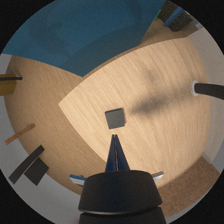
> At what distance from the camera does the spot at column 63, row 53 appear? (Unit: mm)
approx. 336 mm
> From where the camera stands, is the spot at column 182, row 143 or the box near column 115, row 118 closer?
the box near column 115, row 118
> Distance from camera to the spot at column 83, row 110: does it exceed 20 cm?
yes
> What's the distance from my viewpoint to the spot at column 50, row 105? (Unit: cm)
approx. 107.9 cm
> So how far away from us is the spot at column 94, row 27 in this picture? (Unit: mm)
approx. 261 mm
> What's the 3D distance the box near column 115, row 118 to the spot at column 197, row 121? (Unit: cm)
approx. 58.9 cm
